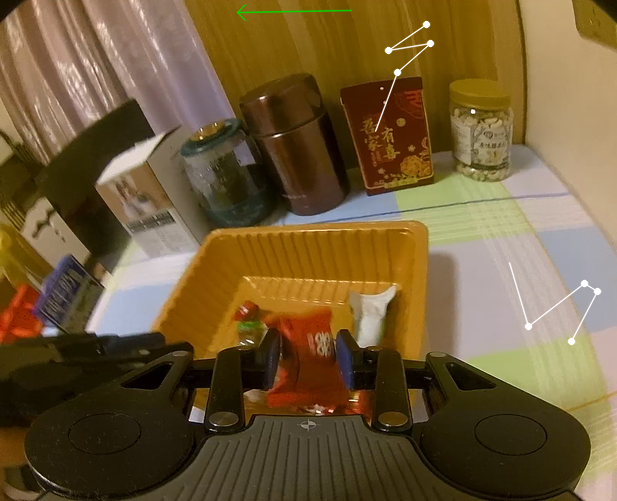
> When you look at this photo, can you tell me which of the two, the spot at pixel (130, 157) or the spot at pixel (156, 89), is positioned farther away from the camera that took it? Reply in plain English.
Between the spot at pixel (130, 157) and the spot at pixel (156, 89), the greater distance from the camera belongs to the spot at pixel (156, 89).
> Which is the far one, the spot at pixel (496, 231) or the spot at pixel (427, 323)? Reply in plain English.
As for the spot at pixel (496, 231) and the spot at pixel (427, 323), the farther away is the spot at pixel (496, 231).
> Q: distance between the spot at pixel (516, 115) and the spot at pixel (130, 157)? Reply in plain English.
Going straight from the spot at pixel (516, 115) to the spot at pixel (130, 157) covers 66.8cm.
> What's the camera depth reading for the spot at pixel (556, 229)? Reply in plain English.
The estimated depth of the spot at pixel (556, 229) from the camera is 27.2cm.
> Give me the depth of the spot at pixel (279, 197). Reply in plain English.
The spot at pixel (279, 197) is at a depth of 45.7cm.
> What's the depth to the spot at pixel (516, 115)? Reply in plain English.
The camera is separated from the spot at pixel (516, 115) by 36.6cm.
